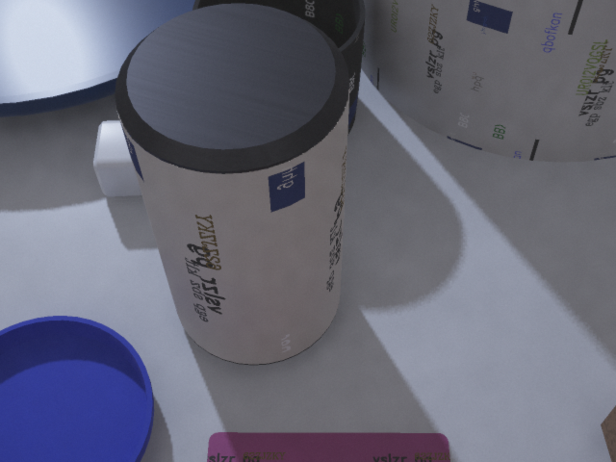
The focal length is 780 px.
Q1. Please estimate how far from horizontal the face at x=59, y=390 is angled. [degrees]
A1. 0

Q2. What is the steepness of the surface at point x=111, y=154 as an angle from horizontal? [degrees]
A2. 1

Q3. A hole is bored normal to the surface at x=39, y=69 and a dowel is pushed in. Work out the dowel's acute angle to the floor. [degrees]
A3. 90

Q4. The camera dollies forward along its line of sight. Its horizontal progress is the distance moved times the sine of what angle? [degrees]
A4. 35

